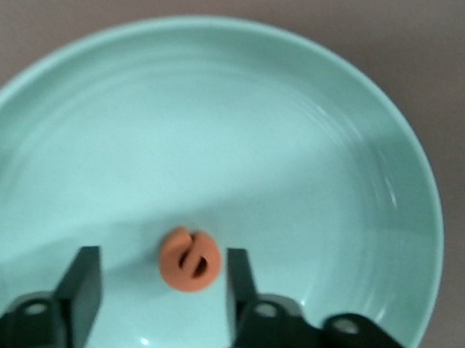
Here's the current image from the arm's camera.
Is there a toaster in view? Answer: No
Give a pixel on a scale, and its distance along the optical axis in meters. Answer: Not found
